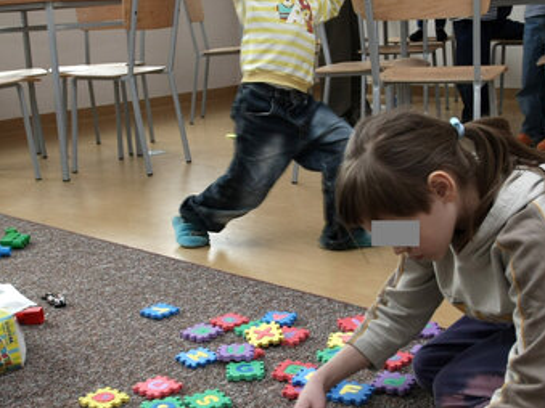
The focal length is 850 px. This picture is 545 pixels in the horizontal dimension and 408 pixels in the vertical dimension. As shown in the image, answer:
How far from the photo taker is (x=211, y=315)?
6.26 feet

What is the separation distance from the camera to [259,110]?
7.61ft

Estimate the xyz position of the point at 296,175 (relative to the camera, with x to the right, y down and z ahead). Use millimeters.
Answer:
(98, -113, 3418)

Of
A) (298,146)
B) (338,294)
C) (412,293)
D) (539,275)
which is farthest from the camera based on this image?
(298,146)

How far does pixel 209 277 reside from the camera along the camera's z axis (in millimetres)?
2191

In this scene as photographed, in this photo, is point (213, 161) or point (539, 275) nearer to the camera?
point (539, 275)

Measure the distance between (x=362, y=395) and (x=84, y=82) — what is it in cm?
437

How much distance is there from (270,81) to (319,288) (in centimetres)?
59

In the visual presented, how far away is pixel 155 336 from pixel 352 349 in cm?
60

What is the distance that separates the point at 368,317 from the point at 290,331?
42 centimetres

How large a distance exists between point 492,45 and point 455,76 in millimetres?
2271

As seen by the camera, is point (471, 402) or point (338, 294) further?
point (338, 294)

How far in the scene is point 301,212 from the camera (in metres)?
2.89

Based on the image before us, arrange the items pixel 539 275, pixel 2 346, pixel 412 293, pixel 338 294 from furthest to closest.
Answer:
pixel 338 294 > pixel 2 346 > pixel 412 293 > pixel 539 275

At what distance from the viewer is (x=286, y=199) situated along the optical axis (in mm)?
3090

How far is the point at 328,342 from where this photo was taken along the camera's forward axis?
1711mm

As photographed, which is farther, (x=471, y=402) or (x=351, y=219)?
(x=471, y=402)

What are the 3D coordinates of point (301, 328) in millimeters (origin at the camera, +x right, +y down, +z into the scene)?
(62, 264, 1796)

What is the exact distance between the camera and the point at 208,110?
586 cm

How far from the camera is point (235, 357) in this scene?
1648 millimetres

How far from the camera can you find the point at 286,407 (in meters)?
1.46

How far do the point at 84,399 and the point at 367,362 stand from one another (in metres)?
0.52

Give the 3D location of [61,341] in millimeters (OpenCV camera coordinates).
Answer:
(-446, 291, 1794)
